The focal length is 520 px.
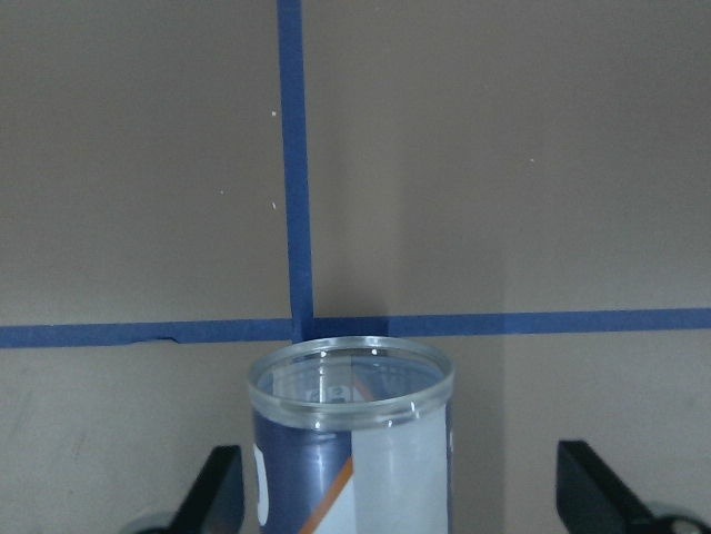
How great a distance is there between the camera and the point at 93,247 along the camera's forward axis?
0.220 m

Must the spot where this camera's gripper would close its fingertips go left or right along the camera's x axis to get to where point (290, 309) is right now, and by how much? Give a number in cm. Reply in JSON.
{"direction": "left", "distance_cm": 4.1}

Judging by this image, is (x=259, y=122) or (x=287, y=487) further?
(x=259, y=122)

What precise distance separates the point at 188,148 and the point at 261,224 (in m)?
0.044

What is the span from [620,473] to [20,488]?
0.278 meters

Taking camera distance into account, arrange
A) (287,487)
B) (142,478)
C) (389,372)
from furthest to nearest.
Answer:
(142,478) > (389,372) > (287,487)

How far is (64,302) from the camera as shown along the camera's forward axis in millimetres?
222

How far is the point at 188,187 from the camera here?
0.720 ft

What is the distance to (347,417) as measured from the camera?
0.157 meters

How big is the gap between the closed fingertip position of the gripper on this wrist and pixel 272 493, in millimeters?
44

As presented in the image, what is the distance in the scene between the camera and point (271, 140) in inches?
8.62

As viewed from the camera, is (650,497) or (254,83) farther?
(650,497)

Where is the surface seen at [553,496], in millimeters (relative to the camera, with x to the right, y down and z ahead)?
(94, 108, 245)

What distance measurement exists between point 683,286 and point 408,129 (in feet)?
0.478

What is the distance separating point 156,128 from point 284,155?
0.055m

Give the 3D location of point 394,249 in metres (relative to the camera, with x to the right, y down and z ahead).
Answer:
(0.017, -0.008, 0.227)

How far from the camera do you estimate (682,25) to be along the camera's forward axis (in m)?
0.222

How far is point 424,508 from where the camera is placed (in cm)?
17.1

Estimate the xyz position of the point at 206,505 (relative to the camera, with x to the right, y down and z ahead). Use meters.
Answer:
(-0.033, 0.052, 0.114)

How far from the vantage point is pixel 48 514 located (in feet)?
0.766

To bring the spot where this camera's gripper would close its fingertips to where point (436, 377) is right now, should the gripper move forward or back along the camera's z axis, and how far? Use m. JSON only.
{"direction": "forward", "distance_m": 0.031}

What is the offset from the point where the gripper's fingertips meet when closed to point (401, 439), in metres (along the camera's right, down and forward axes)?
(0.002, -0.004, 0.002)

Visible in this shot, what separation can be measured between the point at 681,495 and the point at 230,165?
0.263m

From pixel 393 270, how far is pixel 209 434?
111 millimetres

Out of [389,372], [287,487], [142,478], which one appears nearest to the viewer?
[287,487]

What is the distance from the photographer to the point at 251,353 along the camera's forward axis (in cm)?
22.9

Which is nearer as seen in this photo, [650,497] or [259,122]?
[259,122]
